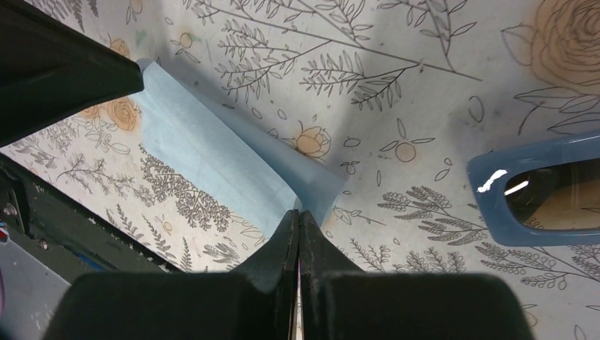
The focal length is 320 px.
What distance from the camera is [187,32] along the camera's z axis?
17.5 cm

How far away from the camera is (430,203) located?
15.0 centimetres

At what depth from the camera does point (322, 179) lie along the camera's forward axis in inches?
6.57

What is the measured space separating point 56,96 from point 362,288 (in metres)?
0.172

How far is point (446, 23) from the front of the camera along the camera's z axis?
122 mm

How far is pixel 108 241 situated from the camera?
0.960ft

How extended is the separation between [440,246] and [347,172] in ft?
0.191

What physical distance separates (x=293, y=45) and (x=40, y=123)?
12.3 cm

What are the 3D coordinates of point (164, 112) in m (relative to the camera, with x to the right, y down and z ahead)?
(-0.078, -0.033, 0.183)

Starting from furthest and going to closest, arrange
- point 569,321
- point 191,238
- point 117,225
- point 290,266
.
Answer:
point 117,225, point 191,238, point 569,321, point 290,266

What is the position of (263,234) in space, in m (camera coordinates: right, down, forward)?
(-0.023, 0.041, 0.204)

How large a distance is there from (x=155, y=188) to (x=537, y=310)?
242 mm

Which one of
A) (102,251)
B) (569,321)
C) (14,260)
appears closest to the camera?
(569,321)

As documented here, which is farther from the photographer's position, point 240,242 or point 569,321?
point 240,242

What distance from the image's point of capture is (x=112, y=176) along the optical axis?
25.4 cm

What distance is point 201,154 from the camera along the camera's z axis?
18.7 centimetres

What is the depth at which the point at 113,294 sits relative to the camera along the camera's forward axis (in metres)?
0.032

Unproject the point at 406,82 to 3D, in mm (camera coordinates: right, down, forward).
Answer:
(46, -37, 136)

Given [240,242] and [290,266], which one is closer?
[290,266]

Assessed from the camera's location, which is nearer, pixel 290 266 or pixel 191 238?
pixel 290 266

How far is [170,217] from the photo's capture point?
0.240 metres

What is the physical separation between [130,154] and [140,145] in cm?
1.5

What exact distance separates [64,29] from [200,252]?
0.161m
